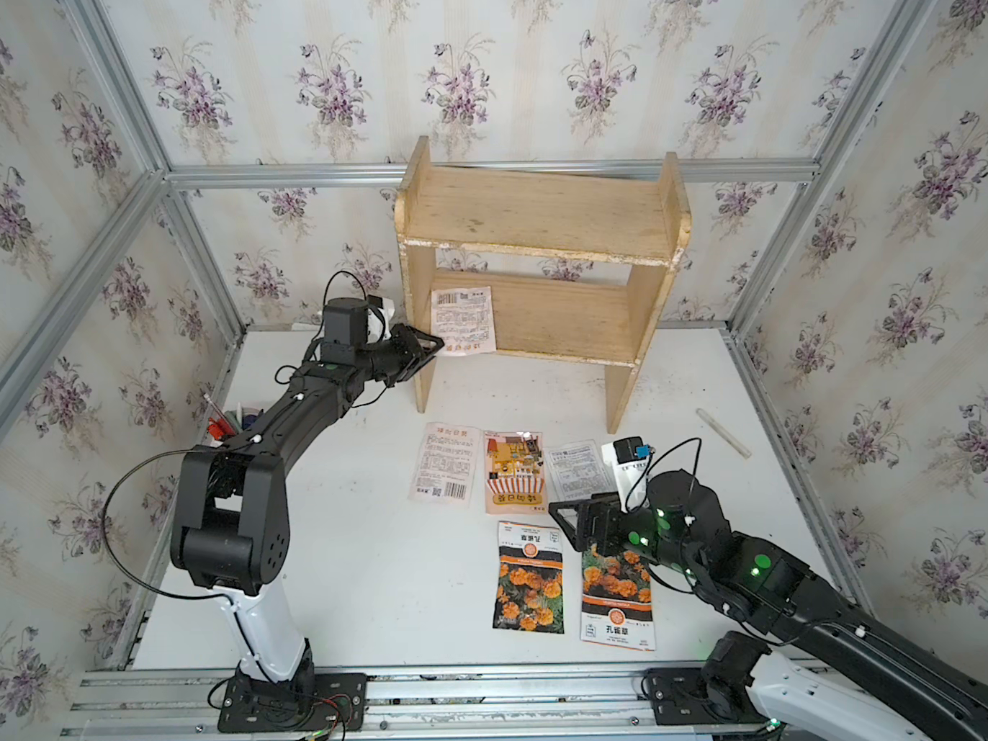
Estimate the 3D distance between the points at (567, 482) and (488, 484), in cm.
14.4
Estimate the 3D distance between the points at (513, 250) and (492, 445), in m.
0.421
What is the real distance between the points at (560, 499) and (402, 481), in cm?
29.1
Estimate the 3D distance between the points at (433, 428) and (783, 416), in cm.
74.9
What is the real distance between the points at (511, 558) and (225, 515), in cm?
50.7
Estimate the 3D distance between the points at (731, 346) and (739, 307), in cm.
9.0
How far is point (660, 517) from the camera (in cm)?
57.4
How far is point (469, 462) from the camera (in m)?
1.000
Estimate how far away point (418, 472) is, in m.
0.986
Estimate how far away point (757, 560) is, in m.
0.543
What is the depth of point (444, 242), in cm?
74.7
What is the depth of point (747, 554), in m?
0.555
